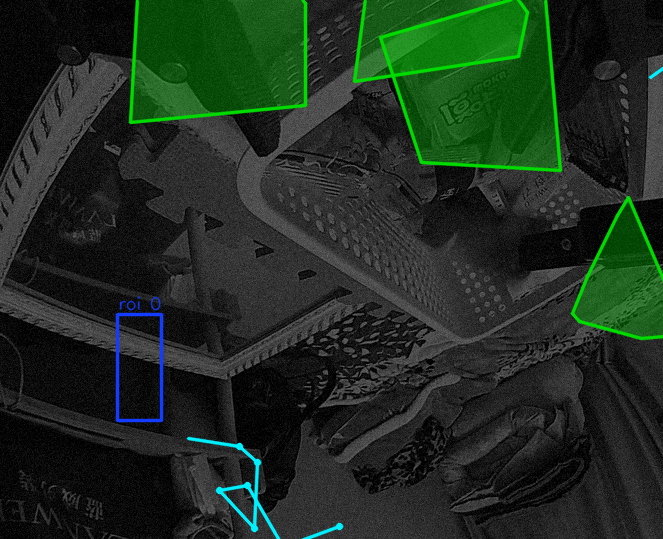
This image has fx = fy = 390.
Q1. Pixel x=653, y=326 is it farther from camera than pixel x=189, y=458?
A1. Yes

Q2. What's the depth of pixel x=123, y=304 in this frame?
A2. I'd estimate 385mm.

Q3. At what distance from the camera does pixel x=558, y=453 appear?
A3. The camera is 1053mm from pixel x=558, y=453.

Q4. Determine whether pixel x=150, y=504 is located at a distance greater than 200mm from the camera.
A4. Yes

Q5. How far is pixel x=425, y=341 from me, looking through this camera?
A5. That's 853mm.

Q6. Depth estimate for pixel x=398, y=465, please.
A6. 1144mm, roughly.

